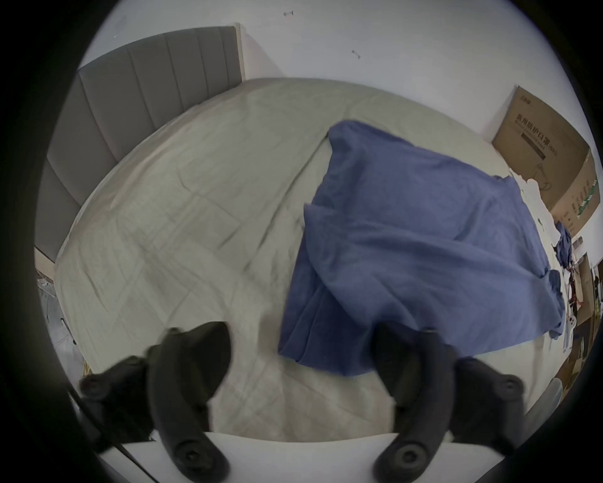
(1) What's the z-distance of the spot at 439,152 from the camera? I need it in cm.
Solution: 27.8 centimetres
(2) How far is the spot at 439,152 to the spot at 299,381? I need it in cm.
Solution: 45.4 centimetres
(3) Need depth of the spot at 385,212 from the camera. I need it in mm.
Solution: 180 millimetres
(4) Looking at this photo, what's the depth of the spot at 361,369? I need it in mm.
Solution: 98 millimetres
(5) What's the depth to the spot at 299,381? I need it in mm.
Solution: 101 millimetres
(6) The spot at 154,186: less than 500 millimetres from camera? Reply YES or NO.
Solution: YES
